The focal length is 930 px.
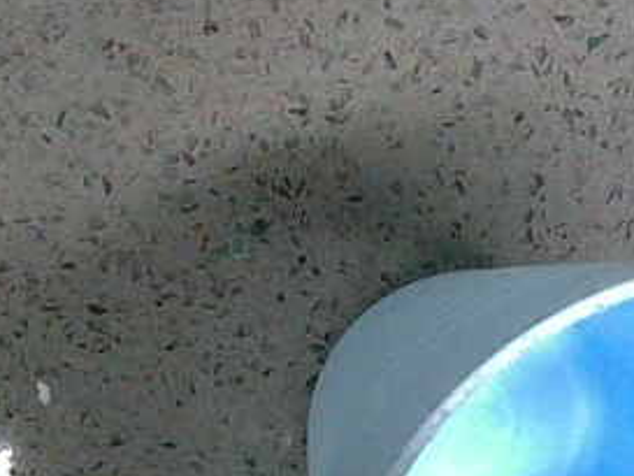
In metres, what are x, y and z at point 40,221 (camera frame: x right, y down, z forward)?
(-0.047, -0.003, 0.157)

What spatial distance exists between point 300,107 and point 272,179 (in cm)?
1.3

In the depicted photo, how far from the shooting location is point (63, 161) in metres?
0.158

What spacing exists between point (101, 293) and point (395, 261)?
0.177 feet

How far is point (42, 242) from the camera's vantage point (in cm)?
15.7

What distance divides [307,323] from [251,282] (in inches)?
0.50

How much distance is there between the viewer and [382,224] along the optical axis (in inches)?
6.79

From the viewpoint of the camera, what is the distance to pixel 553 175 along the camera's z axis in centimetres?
18.1

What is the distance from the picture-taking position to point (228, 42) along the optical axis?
165mm

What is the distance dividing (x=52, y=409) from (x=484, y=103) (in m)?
0.096

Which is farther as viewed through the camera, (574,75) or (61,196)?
(574,75)

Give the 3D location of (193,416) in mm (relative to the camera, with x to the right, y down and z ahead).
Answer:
(-22, 32, 164)

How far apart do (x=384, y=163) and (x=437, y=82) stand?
0.017 metres

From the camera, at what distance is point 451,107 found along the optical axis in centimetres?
17.6

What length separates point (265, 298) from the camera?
167mm

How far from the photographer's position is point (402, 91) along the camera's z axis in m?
0.173

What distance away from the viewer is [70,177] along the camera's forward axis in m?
0.158

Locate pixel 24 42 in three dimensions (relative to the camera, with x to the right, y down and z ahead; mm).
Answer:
(-49, -32, 156)

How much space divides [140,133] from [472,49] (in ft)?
0.204

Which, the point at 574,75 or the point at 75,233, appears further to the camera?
the point at 574,75
